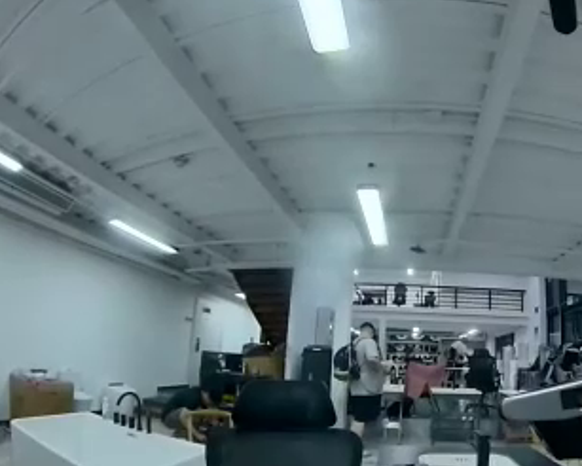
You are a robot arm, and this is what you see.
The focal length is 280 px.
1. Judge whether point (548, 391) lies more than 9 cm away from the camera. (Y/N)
Y
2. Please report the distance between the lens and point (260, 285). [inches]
The camera is 221.6 in from point (260, 285).
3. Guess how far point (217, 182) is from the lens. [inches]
Maybe 134.8 in.
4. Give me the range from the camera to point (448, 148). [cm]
I'd estimate 218.1 cm.
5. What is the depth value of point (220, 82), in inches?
84.5 in from the camera.
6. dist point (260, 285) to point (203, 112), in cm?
Close to 388.8 cm.
